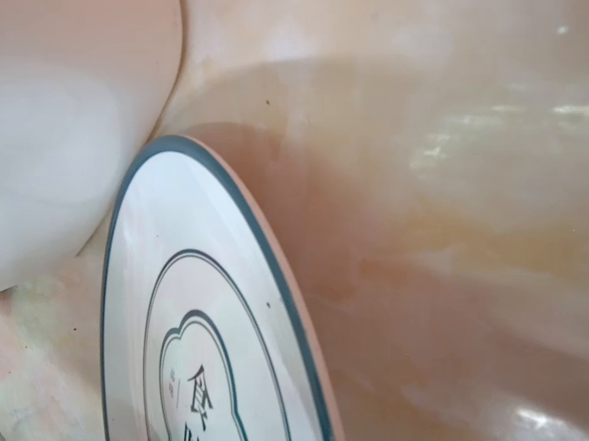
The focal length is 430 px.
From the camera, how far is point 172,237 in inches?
5.13

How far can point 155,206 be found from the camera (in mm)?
134

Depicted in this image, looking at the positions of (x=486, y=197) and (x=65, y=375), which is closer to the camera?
(x=486, y=197)

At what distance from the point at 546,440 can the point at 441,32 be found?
0.278ft

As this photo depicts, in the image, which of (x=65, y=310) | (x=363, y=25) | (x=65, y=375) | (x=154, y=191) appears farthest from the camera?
(x=65, y=375)

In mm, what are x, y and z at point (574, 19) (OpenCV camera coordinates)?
(46, -31, 77)

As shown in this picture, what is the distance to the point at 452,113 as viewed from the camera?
0.091 metres

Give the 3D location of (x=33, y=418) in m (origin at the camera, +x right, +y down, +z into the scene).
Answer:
(-0.261, 0.185, 0.394)

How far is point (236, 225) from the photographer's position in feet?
0.323

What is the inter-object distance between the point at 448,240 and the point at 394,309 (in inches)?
0.94

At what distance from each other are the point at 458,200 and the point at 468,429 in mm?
55

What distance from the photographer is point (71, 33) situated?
0.105m

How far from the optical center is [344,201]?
11.3 centimetres

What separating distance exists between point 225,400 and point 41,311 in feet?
0.811

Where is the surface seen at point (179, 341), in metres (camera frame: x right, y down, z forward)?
(-0.039, 0.038, 0.137)

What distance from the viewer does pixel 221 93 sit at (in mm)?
132

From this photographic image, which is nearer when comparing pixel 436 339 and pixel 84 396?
pixel 436 339

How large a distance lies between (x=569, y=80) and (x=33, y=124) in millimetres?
122

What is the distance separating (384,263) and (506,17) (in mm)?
55

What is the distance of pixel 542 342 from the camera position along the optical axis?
3.67 inches

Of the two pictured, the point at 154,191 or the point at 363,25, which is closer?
the point at 363,25

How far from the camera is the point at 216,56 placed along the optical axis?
12.8 centimetres

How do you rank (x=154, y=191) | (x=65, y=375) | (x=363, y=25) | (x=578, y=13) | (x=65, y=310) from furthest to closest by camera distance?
(x=65, y=375)
(x=65, y=310)
(x=154, y=191)
(x=363, y=25)
(x=578, y=13)
